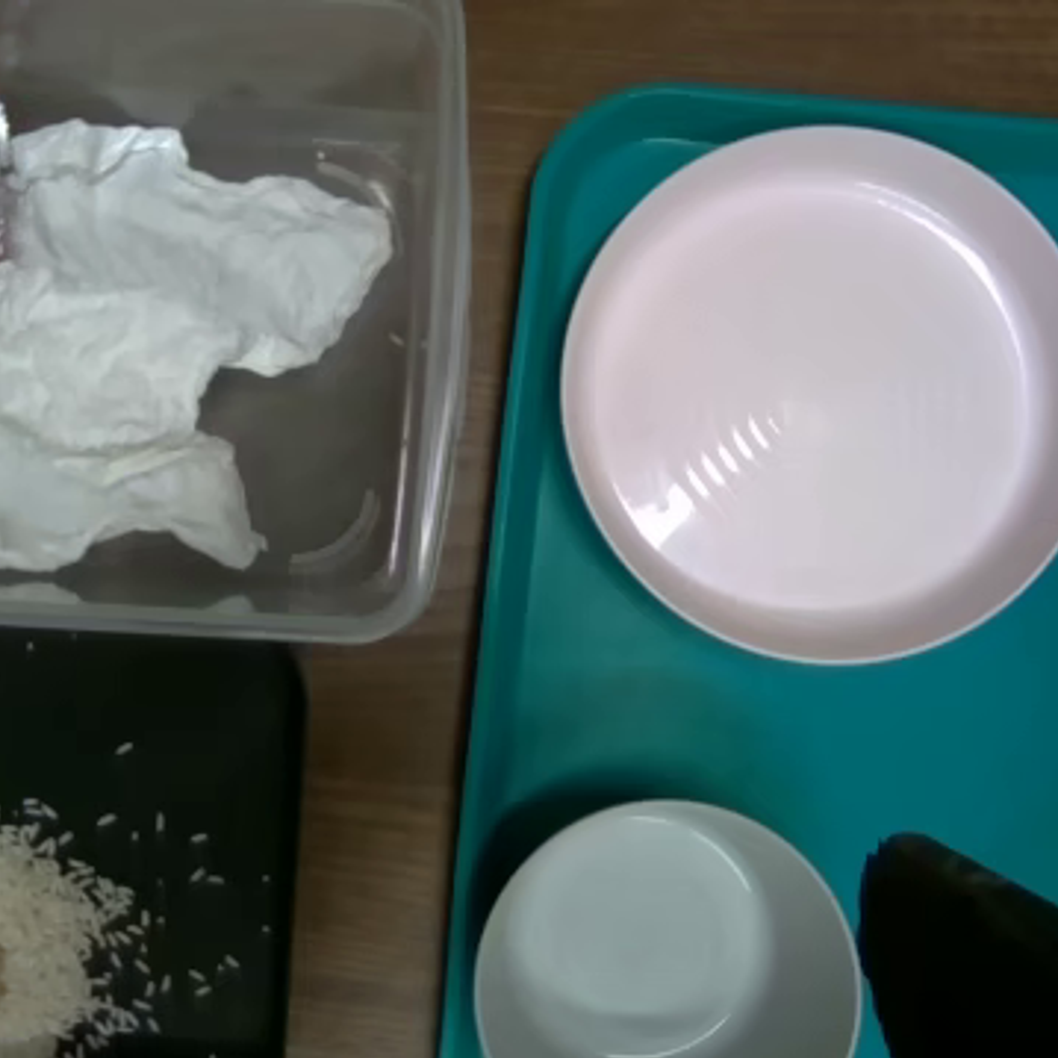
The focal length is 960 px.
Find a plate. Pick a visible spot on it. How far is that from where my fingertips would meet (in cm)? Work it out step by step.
Where the fingertips would meet: pixel (400, 872), depth ≈ 9.5 cm
Plate: pixel (835, 349), depth ≈ 34.7 cm
Ahead = object depth − fingertip depth = 34.7 − 9.5 = 25.2 cm
Right of the fingertips ≈ 15.6 cm
Down from the fingertips ≈ -10.1 cm
Straight-line distance = √(ahead² + right² + down²) = √(25.2² + 15.6² + (-10.1)²) = 31.3 cm
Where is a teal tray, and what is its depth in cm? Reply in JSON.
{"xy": [959, 747], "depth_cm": 34.6}
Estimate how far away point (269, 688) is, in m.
0.347
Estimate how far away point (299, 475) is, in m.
0.348
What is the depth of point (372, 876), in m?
0.348
